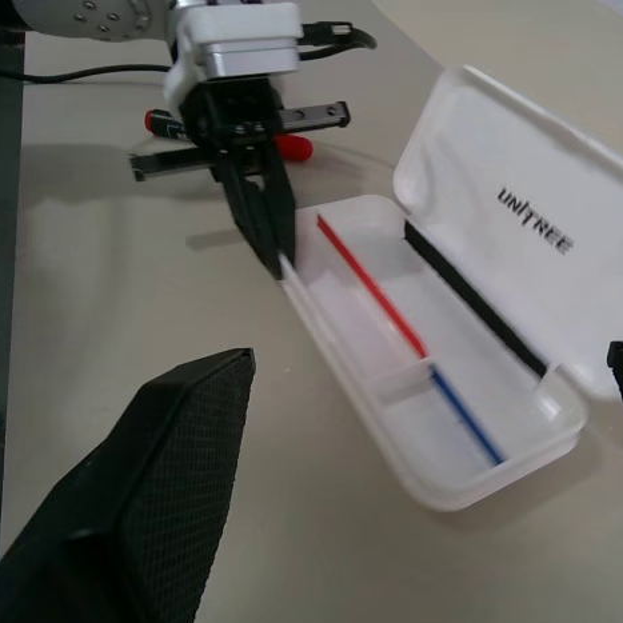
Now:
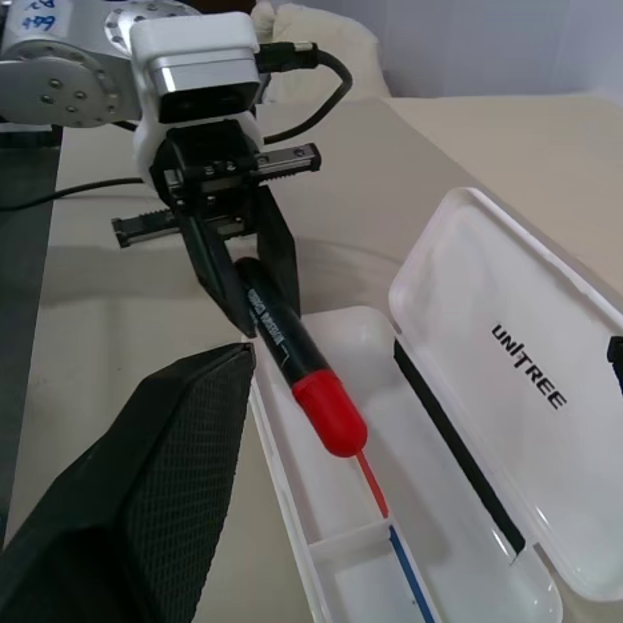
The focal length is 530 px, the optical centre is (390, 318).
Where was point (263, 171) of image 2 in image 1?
moved
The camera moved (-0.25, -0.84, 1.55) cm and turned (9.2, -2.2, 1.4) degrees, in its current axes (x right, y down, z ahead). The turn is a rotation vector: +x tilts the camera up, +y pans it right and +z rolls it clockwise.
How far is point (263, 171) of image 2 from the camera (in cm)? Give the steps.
Match in image 1: it moved, so can't triangulate
Depth ≈ 24.6 cm
